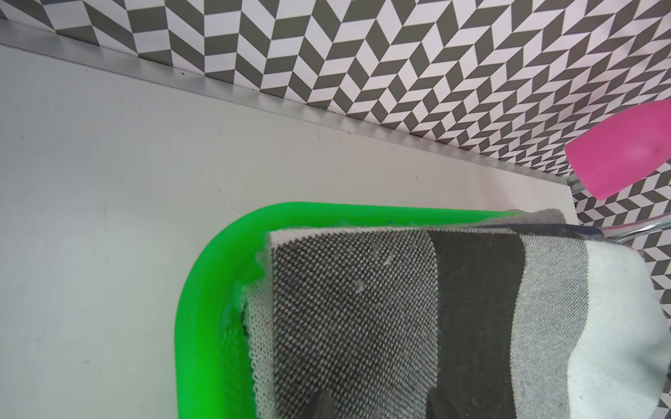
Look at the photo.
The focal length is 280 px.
How much is the distance from the spot at [660, 202] to the spot at [73, 400] in centimetres?
Answer: 87.4
Please tell me the depth of the spot at [660, 202] as seen from the camera. I need it in centimetres.
Answer: 50.2
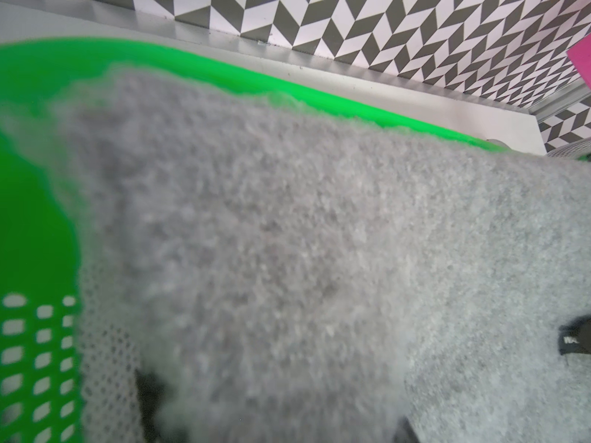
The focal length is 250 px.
How much is the distance from the spot at [541, 361] to the spot at [495, 91] in centimetres?
Answer: 47.2
Please tell me the depth of the spot at [560, 193] as seen from the camera. I need it in centimetres.
Answer: 13.7
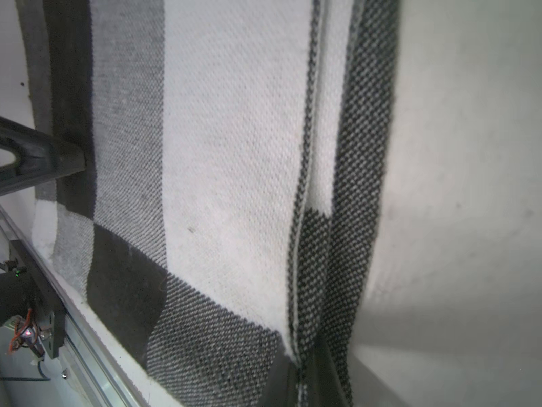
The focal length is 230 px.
How much is the distance from the spot at [303, 20] to the spot at [472, 197] in centimetres?
Answer: 6.5
Please tell me the depth of the spot at [233, 392] as seen from the camera. I need it in centimetres.
Answer: 10.9
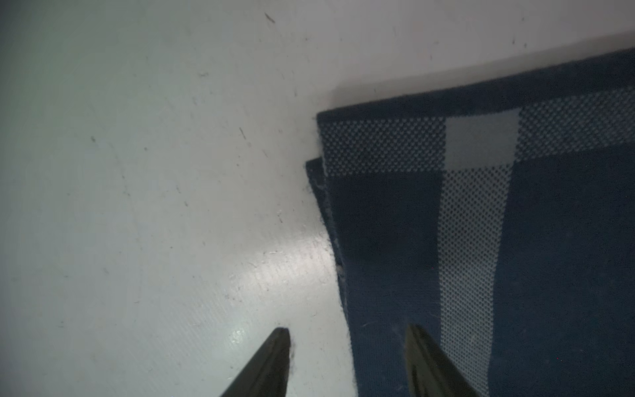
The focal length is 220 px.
How much is the distance from the spot at [420, 318] to the spot at [533, 156] in centimetres?
Answer: 9.1
Please tell me the depth of the spot at [161, 150] as seen from the camera. I need it in centimetres.
Answer: 11.5
